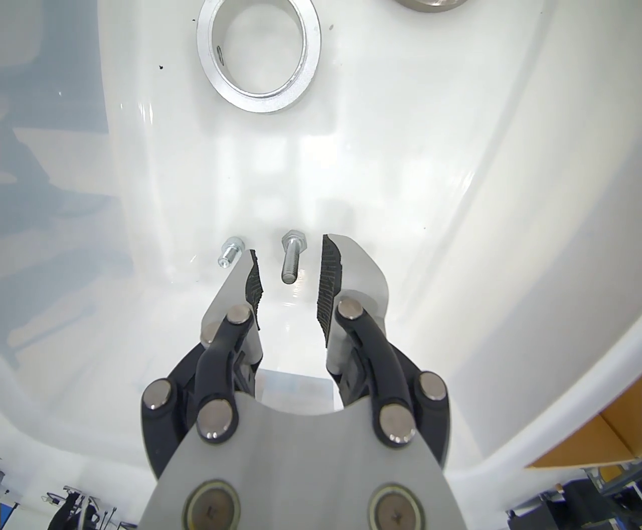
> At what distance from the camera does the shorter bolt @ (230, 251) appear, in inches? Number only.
5.6
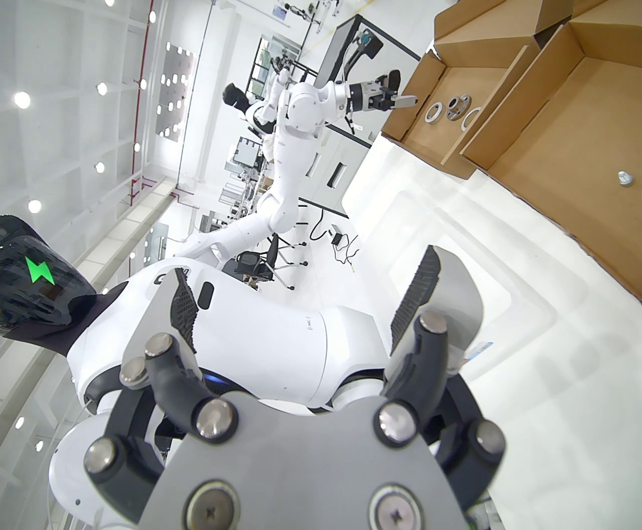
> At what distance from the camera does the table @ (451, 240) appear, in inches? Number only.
17.1
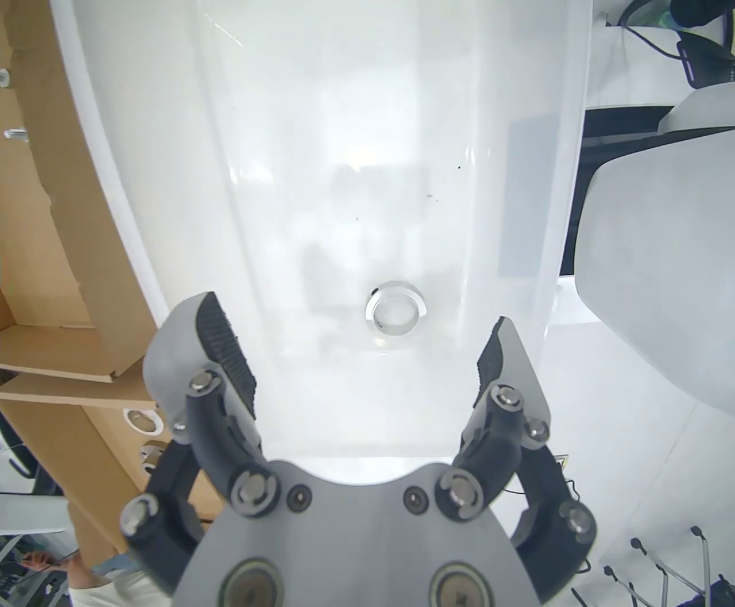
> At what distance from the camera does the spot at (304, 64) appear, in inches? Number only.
6.6
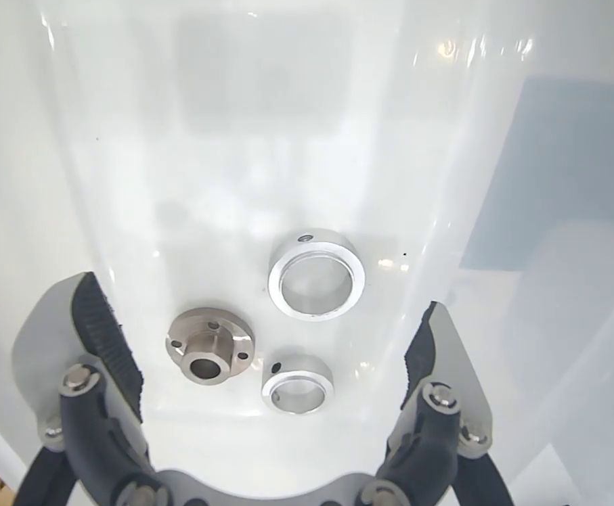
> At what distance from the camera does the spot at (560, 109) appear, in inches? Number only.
5.8
